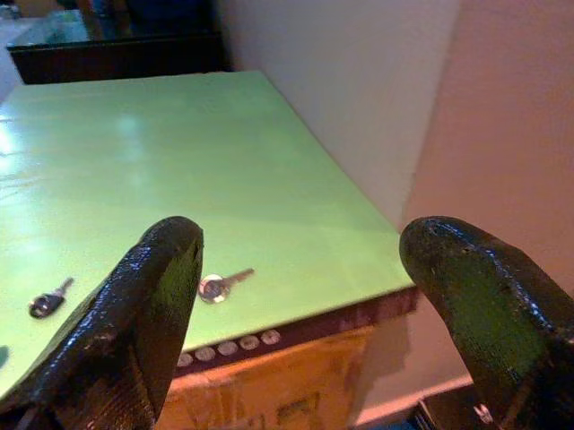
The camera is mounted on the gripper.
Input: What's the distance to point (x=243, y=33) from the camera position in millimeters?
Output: 790 millimetres
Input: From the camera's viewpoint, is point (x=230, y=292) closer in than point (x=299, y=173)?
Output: Yep
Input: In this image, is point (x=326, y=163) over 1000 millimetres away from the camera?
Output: Nope
